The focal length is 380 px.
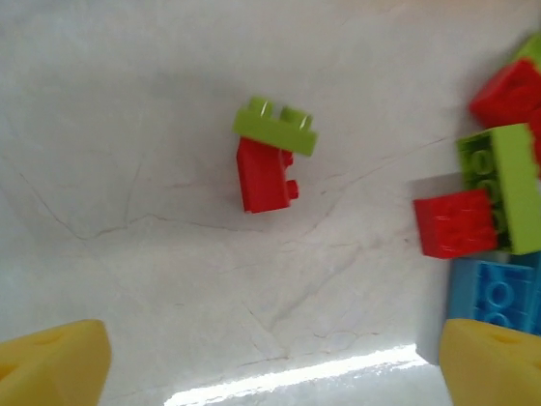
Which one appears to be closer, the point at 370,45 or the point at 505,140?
the point at 505,140

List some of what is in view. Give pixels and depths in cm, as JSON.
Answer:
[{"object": "red brick", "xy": [265, 178], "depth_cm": 15.6}, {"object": "green brick", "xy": [276, 128], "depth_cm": 13.9}]

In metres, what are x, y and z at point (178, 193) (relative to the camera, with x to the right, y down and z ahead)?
(-0.047, -0.005, 0.195)

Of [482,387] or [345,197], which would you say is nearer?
[482,387]

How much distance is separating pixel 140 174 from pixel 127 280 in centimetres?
5.4

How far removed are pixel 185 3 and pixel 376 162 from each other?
0.133 meters

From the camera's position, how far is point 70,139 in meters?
0.189

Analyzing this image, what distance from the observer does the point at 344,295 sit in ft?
0.668

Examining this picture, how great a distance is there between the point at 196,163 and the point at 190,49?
61 millimetres

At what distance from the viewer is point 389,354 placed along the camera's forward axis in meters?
0.206

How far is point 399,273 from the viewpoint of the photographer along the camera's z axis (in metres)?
0.208

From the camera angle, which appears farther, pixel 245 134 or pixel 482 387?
pixel 245 134

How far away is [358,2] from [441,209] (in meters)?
0.123

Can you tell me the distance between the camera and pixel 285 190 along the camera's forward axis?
0.161m

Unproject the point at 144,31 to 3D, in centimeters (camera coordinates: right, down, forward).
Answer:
(-6.6, -8.9, 19.5)

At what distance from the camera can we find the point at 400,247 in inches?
8.21

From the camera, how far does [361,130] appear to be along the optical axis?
0.208m

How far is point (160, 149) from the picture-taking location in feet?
0.637
